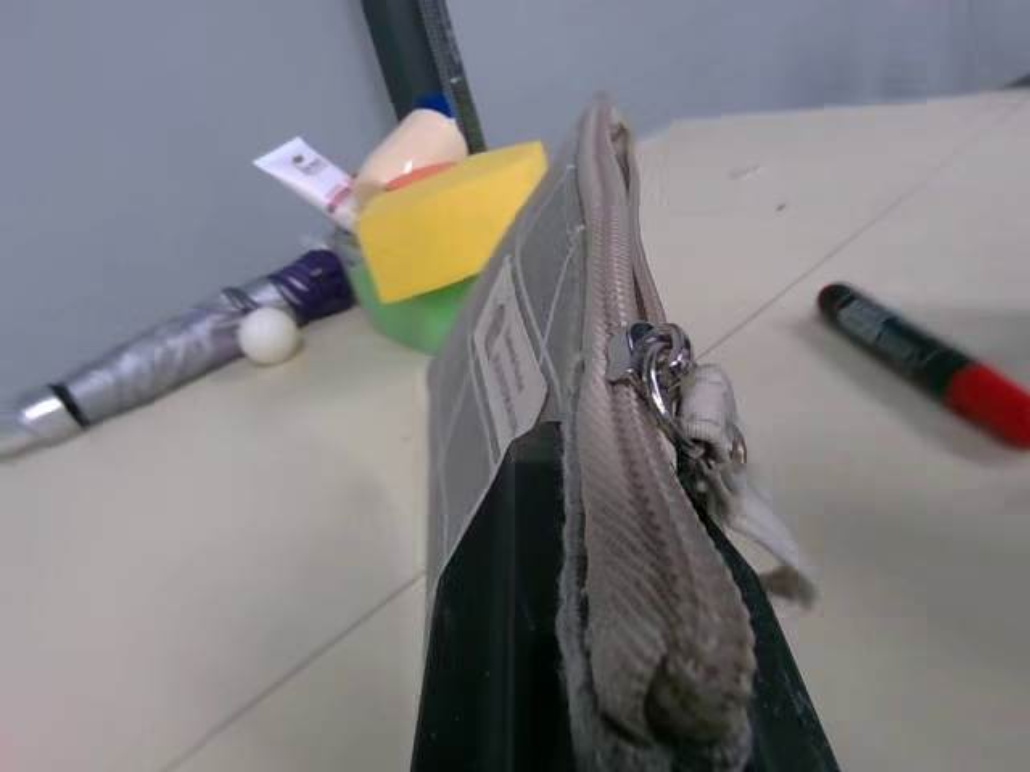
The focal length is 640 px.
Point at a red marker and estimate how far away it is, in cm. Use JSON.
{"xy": [922, 353], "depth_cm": 24.5}
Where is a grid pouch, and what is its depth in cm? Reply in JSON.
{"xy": [531, 306], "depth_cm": 13.1}
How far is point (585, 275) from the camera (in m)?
0.105
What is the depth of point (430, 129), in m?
0.475
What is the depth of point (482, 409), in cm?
13.8
